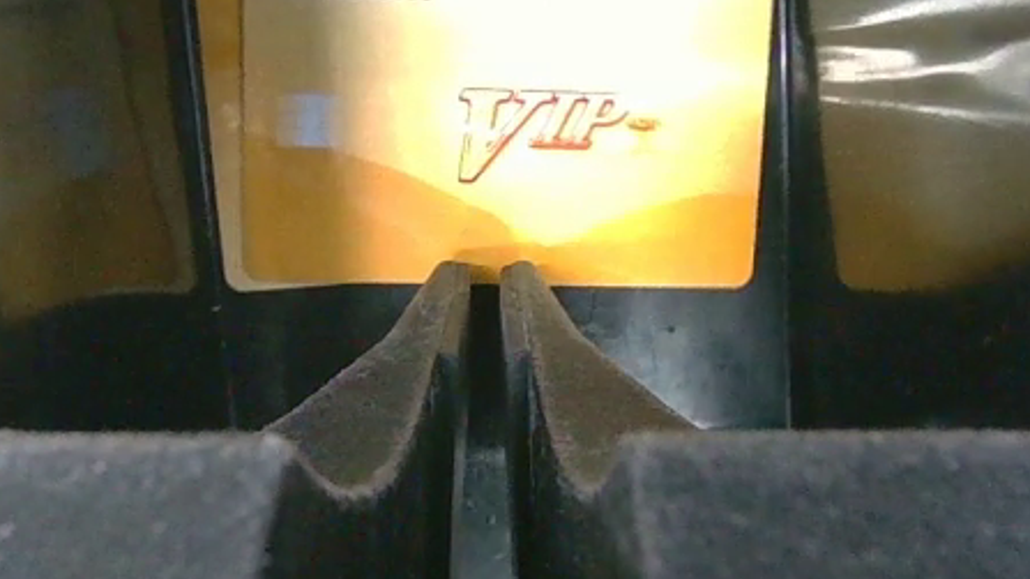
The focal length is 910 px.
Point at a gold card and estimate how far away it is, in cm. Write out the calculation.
Position in the image: (485, 109)
Edge pixels: (213, 118), (761, 118)
Span in pixels = 761 - 213 = 548 px
Real span ≈ 9.0 cm
Distance from the camera = focal length · real span / span in pixels = 910 · 9.0 / 548 = 14.9 cm
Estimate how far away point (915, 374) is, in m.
0.120
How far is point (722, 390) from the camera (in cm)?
15.8
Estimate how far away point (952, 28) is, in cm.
10.7
